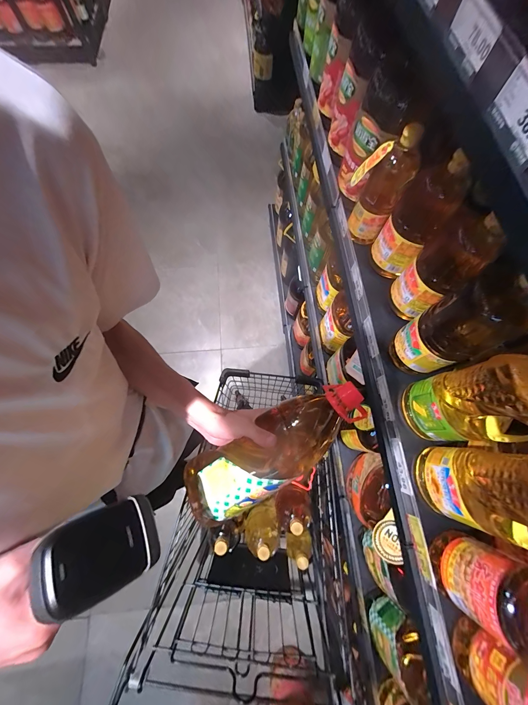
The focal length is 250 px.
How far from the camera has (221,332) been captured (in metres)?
1.52

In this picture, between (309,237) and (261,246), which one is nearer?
(309,237)

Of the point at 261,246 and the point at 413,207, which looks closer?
the point at 413,207

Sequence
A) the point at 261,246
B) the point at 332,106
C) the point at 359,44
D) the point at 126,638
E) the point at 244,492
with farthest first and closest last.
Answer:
the point at 261,246
the point at 126,638
the point at 332,106
the point at 359,44
the point at 244,492

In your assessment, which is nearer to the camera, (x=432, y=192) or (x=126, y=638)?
(x=432, y=192)

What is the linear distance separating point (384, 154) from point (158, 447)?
2.267ft

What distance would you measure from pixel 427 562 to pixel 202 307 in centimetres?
145.7

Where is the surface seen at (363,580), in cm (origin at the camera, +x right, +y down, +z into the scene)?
(28.6, 65.6, 73.2)

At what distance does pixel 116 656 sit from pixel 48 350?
1538 millimetres

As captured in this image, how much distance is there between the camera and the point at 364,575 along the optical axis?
0.73 m

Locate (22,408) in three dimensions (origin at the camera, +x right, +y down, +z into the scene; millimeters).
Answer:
(-185, 43, 195)

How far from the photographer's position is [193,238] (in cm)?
169.1

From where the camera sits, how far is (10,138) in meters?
0.15

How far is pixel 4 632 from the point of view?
0.19m

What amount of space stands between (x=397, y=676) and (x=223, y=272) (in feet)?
5.65

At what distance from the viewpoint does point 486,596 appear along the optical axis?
0.34 m

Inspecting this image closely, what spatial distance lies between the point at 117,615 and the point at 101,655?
0.12 m

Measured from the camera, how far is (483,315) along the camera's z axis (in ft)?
1.19

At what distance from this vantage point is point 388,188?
21.15 inches

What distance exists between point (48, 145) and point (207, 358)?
1.33 m

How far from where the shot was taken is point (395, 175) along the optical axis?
1.638 ft

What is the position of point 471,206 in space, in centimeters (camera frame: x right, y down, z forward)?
(37.6, -26.3, 46.0)

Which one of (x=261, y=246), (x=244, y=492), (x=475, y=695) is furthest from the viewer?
(x=261, y=246)
